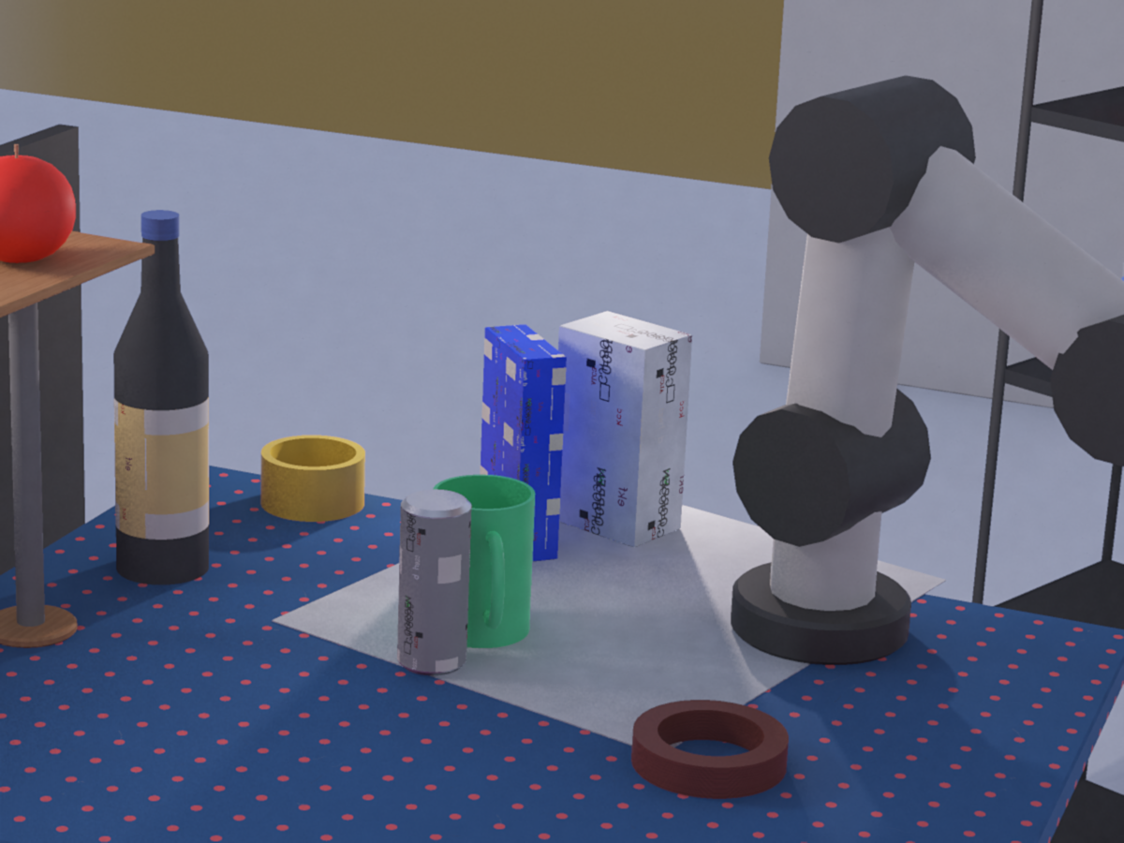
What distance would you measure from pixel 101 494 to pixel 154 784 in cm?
272.7

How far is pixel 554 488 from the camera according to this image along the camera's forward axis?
2221 mm

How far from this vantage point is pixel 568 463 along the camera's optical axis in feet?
7.562

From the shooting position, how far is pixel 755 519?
2.063 metres

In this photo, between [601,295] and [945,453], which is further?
[601,295]

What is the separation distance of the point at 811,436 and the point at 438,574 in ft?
0.989

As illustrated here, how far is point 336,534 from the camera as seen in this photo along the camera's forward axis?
228.1 centimetres

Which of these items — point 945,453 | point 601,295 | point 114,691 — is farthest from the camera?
point 601,295

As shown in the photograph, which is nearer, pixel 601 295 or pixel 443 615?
pixel 443 615

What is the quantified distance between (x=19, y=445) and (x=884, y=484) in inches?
26.00

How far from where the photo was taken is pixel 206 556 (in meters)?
2.183

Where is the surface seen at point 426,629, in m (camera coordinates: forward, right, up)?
(1.993, -0.102, -0.157)

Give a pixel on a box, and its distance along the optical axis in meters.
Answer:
(624,427), 2.253 meters

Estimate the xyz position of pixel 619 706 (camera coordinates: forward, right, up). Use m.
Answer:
(1.971, 0.043, -0.212)

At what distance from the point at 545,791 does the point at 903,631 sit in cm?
38.6

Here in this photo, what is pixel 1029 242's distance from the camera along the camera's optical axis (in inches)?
76.51

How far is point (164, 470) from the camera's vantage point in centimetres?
212.6

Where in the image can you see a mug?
(497, 557)

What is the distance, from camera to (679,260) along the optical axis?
607.7 centimetres
